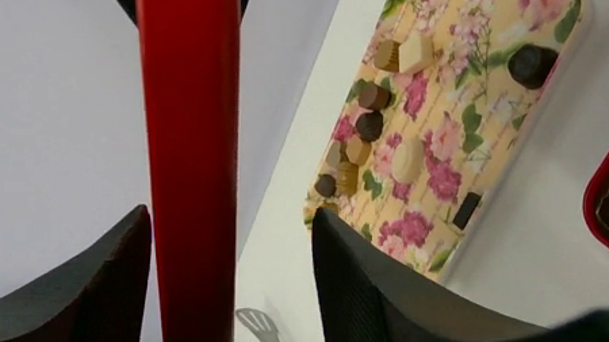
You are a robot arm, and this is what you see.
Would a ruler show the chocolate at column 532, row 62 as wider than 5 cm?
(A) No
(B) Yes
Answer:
A
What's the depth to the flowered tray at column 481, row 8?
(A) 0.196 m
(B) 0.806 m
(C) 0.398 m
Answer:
C
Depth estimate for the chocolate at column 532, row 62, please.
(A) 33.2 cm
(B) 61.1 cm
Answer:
A
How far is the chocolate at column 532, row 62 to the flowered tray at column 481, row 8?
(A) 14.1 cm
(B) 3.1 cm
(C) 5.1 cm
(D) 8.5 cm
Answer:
D
